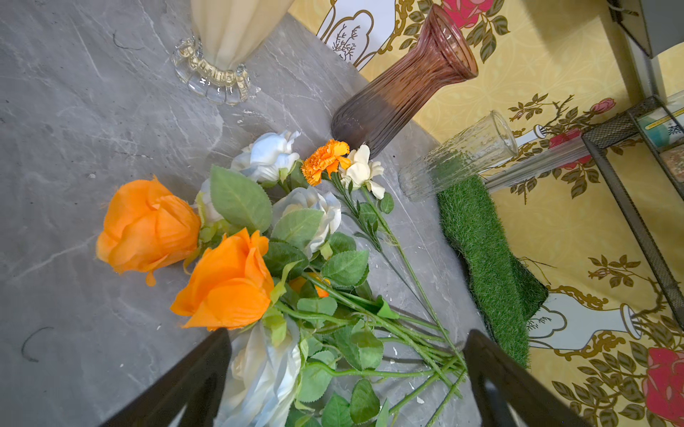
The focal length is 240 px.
estimated depth of pixel (66, 288)	18 centimeters.
point-to-point distance pixel (556, 97)–pixel (238, 239)	80 centimeters.
which farther pixel (520, 32) vs pixel (238, 239)	Pixel (520, 32).
pixel (558, 335) depth value	60 centimeters.
depth at pixel (556, 97)	60 centimeters.
depth to pixel (443, 291)	47 centimeters.
camera range to pixel (154, 115)	26 centimeters.
